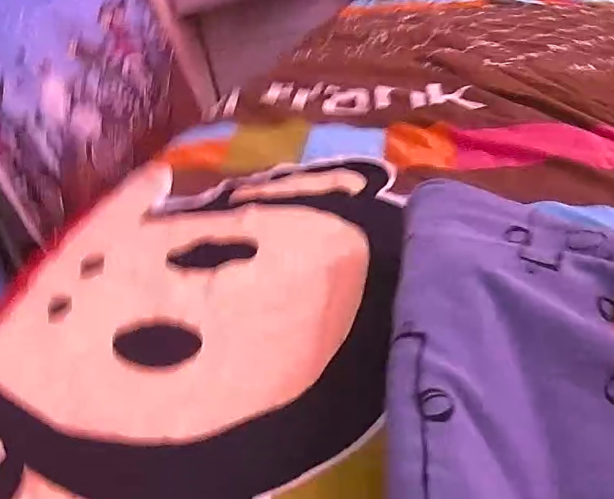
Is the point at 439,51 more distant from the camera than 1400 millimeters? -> Nope
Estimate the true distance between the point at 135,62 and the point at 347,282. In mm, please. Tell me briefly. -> Straight line: 959 millimeters.
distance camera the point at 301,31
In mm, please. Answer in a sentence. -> The depth is 1421 millimeters.
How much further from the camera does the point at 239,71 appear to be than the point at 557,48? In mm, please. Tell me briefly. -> 867 millimeters farther.
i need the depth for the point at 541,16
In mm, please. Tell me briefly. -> Close to 941 millimeters.
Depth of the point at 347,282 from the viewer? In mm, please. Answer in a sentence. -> It's 274 millimeters away.
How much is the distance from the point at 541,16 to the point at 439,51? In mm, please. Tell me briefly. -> About 395 millimeters.
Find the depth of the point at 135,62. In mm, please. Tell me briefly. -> Close to 1077 millimeters.
